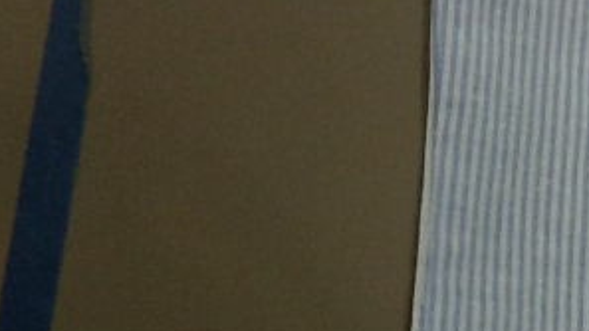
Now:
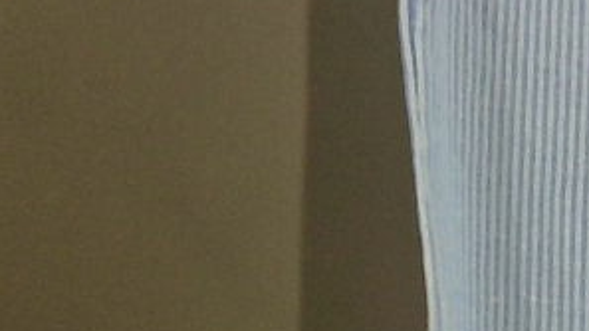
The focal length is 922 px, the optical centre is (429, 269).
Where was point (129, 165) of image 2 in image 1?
[236, 263]
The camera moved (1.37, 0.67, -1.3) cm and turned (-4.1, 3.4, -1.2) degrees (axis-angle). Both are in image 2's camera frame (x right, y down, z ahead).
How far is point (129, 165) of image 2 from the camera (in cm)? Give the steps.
In image 1: (236, 263)
Lens distortion: small
Corrected for the turn = (236, 263) rotated by (4.1, -3.4, 1.2) degrees = (178, 192)
Disparity in x = 178 - 129 = 49 px
Pixels from centre = 178 - 429 = -251 px
Depth = (focal length · move right - pixels from centre · move ahead) / disparity = (922 · 1.37 - (-251) · (-1.3)) / 49 = (1263.14 - 326.3) / 49 = 936.84 / 49 = 19.1 cm
